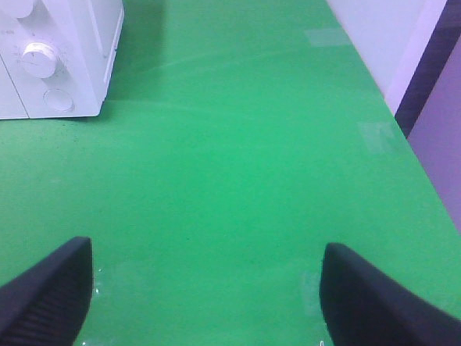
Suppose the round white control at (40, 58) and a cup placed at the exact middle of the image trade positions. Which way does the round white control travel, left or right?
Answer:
right
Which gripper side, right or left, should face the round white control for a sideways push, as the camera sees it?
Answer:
left
